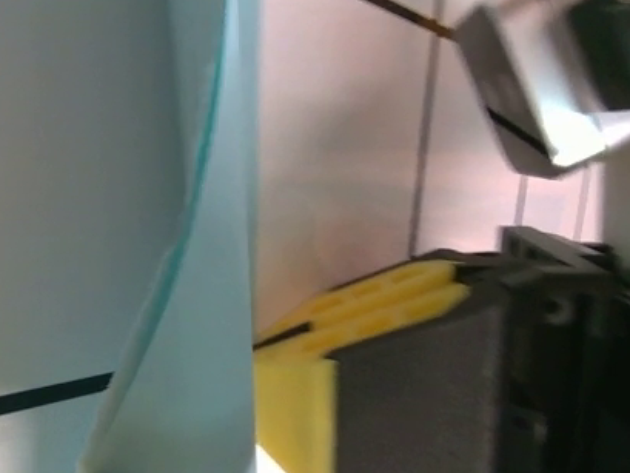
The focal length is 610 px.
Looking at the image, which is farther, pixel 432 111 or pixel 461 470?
pixel 432 111

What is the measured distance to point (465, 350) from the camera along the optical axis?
0.12 meters

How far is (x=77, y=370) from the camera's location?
12.1 centimetres

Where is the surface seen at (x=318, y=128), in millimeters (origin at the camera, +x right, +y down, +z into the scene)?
(0, -30, 175)

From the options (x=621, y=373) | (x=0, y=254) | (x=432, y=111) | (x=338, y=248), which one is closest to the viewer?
(x=0, y=254)

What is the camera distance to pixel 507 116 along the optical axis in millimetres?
150

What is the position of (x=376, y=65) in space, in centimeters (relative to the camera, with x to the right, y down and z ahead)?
(1.8, -5.2, 19.4)

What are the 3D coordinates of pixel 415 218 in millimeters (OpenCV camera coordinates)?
(35, -6, 225)

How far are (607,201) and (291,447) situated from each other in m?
0.10

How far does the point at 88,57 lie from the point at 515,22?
8.3cm

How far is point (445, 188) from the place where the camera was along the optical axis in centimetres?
24.0

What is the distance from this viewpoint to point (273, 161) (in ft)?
0.53

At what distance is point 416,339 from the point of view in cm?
12.2

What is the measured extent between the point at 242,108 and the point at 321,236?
48 millimetres

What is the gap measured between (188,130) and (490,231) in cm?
17.9

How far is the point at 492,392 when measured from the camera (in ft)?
0.40

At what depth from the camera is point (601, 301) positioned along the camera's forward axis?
124 mm

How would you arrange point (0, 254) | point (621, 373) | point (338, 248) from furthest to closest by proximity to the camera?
point (338, 248) → point (621, 373) → point (0, 254)

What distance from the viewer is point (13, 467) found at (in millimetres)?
111

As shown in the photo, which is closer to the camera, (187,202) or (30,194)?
(30,194)

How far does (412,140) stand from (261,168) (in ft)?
0.25

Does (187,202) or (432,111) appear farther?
(432,111)

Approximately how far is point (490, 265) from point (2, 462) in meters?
0.12
